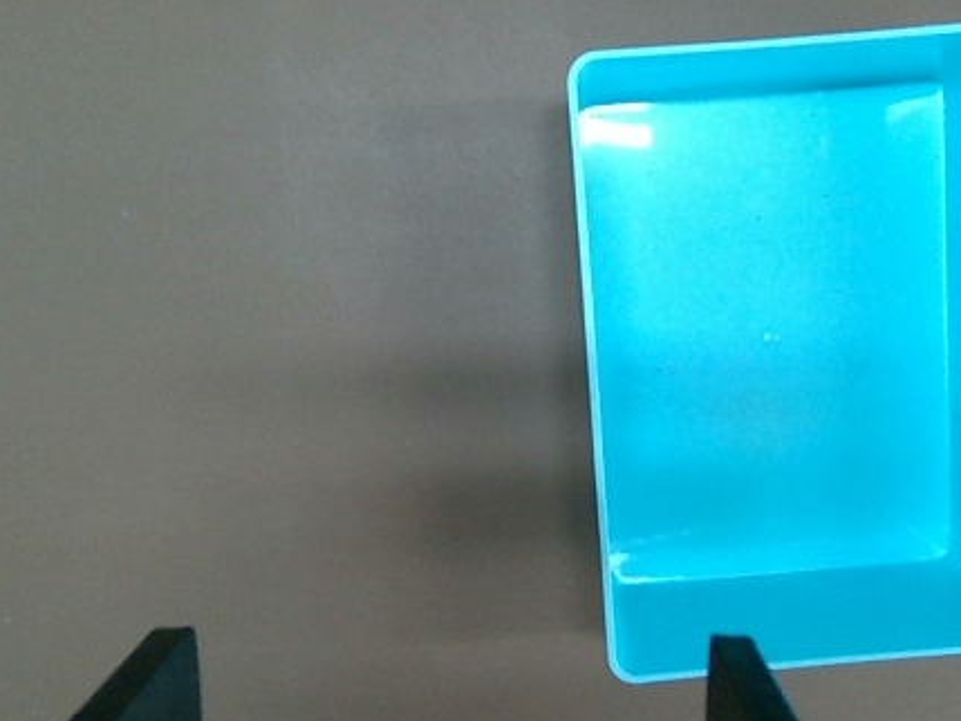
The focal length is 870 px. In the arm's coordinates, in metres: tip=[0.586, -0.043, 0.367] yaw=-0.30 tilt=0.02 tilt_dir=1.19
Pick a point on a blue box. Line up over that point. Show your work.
Blue box: pixel (823, 216)
Going straight down, the gripper lands at: (494, 382)
Gap right in the picture ≈ 0.200 m
Gap up in the picture ≈ 0.098 m
Picture right, in the arm's axes = (cos(yaw), sin(yaw)) = (cos(-0.30), sin(-0.30)) = (0.955, -0.296)
Picture up, in the arm's axes = (-sin(yaw), cos(yaw)) = (0.296, 0.955)
Move = gap right × picture right + gap up × picture up = 0.200 × (0.955, -0.296) + 0.098 × (0.296, 0.955) = (0.220, 0.034) m
New position = tip + move = (0.586, -0.043) + (0.220, 0.034) = (0.806, -0.009) m
Distance to move = √(0.220² + 0.034²) = 0.223 m
Lined up before moving (within 0.02 m)? 0.223 ≥ 0.02, so no
